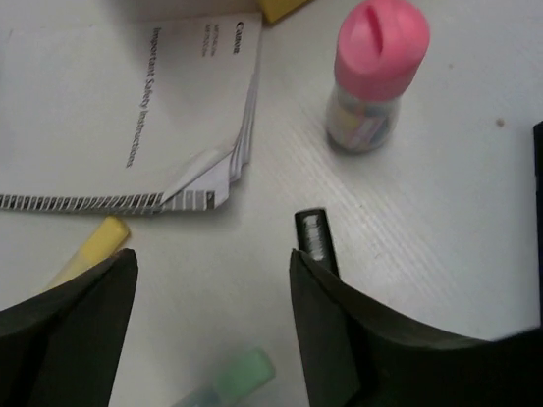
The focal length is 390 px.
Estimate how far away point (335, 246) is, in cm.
29.0
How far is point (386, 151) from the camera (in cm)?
29.0
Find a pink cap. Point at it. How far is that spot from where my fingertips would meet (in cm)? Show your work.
Where the fingertips would meet: pixel (212, 259), depth: about 14.9 cm
Pink cap: pixel (384, 31), depth: about 17.1 cm
Ahead = object depth - fingertip depth = 17.1 - 14.9 = 2.2 cm
Right of the fingertips: about 7.6 cm
Down from the fingertips: about -10.0 cm
Total distance = sqrt(ahead^2 + right^2 + down^2) = sqrt(2.2^2 + 7.6^2 + (-10.0)^2) = 12.8 cm
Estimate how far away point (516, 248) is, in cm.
26.2
